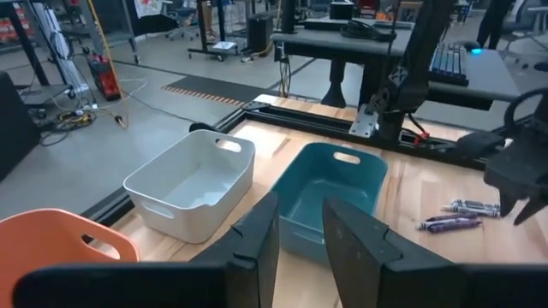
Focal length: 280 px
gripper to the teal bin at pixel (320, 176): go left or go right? Pretty sure it's right.
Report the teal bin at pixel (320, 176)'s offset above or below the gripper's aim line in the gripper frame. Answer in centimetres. Move the gripper 16.0 cm down.
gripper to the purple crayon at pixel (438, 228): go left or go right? Pretty sure it's right.
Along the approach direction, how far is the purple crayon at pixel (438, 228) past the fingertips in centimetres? It's 27.6 cm.
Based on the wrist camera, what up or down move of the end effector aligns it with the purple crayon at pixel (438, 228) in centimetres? Jog 20.0 cm down.
